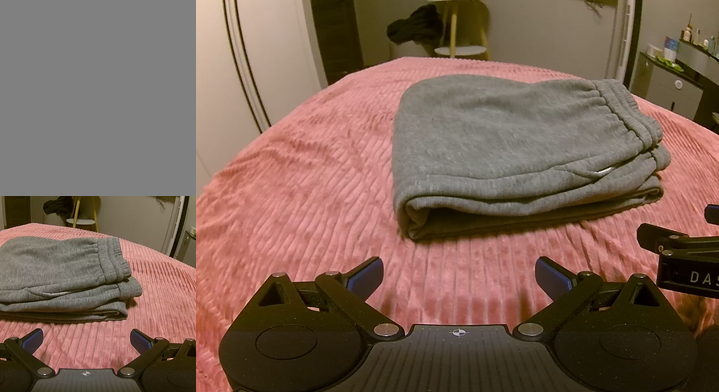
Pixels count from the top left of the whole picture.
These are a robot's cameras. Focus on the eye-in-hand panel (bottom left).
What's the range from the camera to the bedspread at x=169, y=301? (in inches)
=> about 11.7 inches
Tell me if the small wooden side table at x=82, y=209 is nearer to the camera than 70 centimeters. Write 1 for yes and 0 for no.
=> 0
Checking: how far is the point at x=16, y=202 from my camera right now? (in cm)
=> about 204.4 centimeters
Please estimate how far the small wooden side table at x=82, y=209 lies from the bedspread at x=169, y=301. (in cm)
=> about 195.7 centimeters
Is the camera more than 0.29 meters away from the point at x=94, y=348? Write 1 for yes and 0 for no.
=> 0
